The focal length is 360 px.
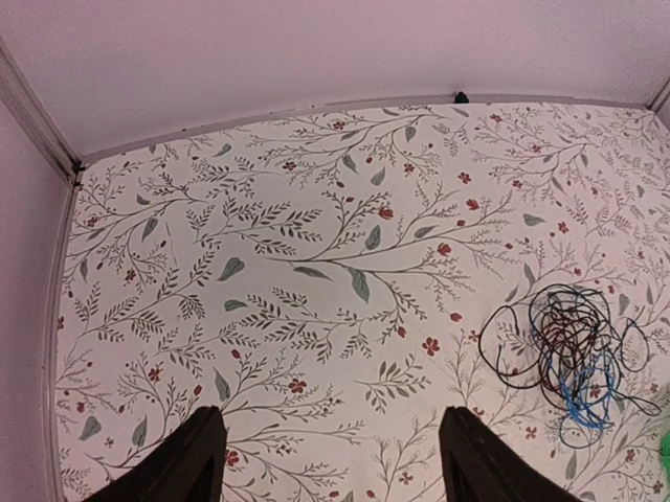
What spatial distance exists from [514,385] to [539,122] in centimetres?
40.1

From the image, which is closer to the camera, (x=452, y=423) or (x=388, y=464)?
(x=452, y=423)

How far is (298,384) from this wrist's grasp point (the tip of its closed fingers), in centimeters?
22.0

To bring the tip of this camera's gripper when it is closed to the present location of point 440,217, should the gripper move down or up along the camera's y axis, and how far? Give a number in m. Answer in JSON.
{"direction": "up", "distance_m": 0.084}

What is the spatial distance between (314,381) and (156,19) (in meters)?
0.421

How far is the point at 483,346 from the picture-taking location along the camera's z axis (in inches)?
12.40

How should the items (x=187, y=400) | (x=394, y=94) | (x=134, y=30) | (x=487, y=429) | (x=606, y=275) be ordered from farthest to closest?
1. (x=394, y=94)
2. (x=606, y=275)
3. (x=134, y=30)
4. (x=187, y=400)
5. (x=487, y=429)

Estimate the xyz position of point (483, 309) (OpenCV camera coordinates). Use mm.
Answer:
(152, 63, 333)

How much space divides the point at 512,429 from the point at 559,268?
0.626ft

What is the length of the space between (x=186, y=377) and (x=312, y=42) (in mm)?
405

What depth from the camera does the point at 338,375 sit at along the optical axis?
30.4cm

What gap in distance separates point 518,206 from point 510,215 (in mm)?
22

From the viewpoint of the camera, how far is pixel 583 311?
32.6 centimetres

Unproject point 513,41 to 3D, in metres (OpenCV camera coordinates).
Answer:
(0.271, -0.306, 0.426)

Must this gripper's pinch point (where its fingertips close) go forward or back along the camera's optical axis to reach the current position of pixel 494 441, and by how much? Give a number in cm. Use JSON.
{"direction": "back", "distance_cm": 2.4}

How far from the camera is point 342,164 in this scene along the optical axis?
417 millimetres

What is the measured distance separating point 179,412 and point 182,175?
0.905 ft

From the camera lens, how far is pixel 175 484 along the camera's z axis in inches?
2.39

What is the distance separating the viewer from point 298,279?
1.139 ft

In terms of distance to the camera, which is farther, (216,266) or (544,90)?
(544,90)

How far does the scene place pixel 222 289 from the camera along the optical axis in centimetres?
34.1

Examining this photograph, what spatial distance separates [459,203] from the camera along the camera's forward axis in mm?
393

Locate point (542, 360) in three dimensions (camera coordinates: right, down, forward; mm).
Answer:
(213, 115, 305)

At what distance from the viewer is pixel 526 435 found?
0.271 m

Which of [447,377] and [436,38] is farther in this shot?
[436,38]

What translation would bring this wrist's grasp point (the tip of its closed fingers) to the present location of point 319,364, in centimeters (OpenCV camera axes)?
(-1.1, 5.4, 21.5)

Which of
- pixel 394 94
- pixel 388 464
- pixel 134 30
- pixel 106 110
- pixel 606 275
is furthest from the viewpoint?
pixel 394 94
